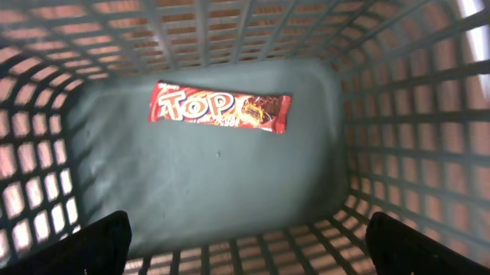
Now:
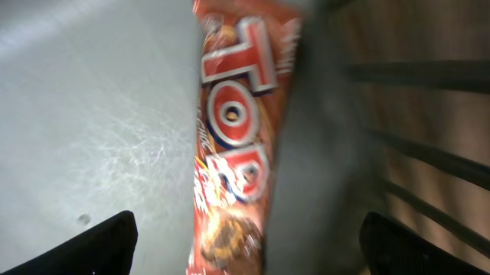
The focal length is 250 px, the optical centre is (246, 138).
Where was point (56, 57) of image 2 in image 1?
[240, 87]
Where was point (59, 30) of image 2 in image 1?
[245, 78]
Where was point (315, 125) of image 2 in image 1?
[325, 140]
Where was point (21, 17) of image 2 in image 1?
[235, 71]
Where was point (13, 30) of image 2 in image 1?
[230, 74]
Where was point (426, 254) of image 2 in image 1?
on the gripper
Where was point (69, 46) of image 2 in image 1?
[246, 84]
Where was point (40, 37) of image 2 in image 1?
[238, 78]
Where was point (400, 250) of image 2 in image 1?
on the gripper
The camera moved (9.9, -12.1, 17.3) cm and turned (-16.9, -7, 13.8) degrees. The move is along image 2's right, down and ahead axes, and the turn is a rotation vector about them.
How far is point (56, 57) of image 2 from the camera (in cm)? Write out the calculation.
In image 1: (240, 87)
Lens distortion: small
With the camera's turn undone = (240, 87) rotated by (16.9, 7, -13.8) degrees = (249, 3)
Shift in x = 249 − 56 = 193 px
Pixels from centre = 249 − 246 = 3 px
Depth = (focal length × move right − pixels from centre × move ahead) / shift = (250 × 9.9 − 3 × 17.3) / 193 = (2475 − 51.9) / 193 = 2423.1 / 193 = 12.6 cm
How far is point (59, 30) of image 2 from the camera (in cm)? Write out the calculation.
In image 1: (245, 78)
Lens distortion: small
With the camera's turn undone = (245, 78) rotated by (16.9, 7, -13.8) degrees = (252, -10)
Shift in x = 252 − 59 = 193 px
Pixels from centre = 252 − 246 = 6 px
Depth = (focal length × move right − pixels from centre × move ahead) / shift = (250 × 9.9 − 6 × 17.3) / 193 = (2475 − 103.8) / 193 = 2371.2 / 193 = 12.3 cm
